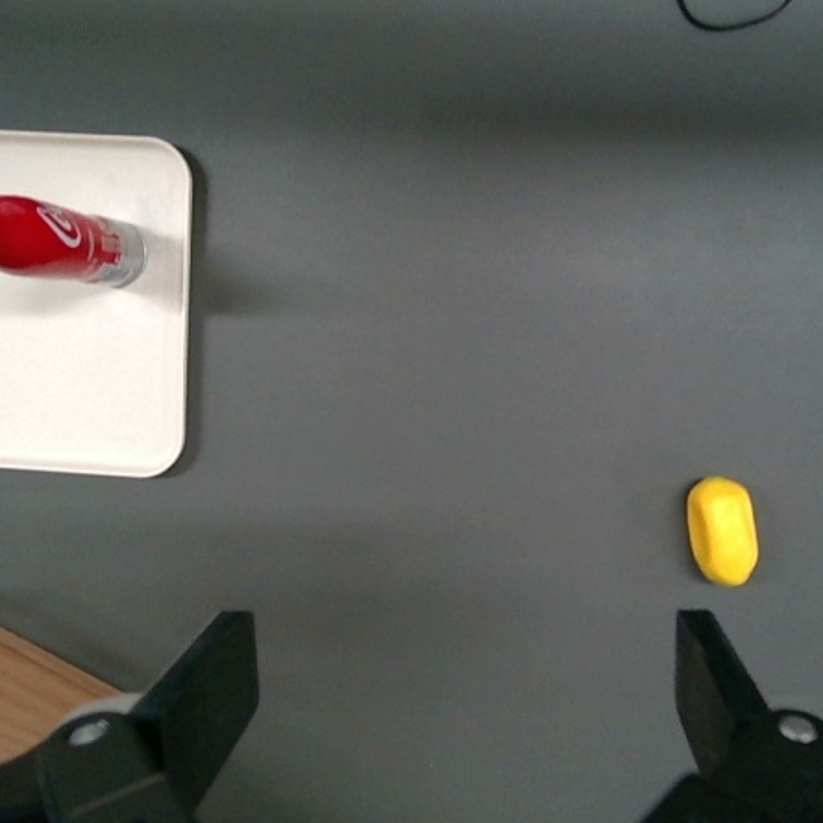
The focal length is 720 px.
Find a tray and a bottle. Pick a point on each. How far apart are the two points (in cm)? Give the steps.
Tray: pixel (26, 370), depth ≈ 56.9 cm
Bottle: pixel (23, 235), depth ≈ 43.7 cm
Offset across the image ≈ 11.9 cm
Depth offset = 56.9 - 43.7 = 13.2 cm
Straight-line distance = √(offset across the image² + depth offset²) = √(11.9² + 13.2²) = 17.8 cm
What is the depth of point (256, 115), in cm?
55.2
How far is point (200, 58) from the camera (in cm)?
55.1
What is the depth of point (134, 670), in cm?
58.3
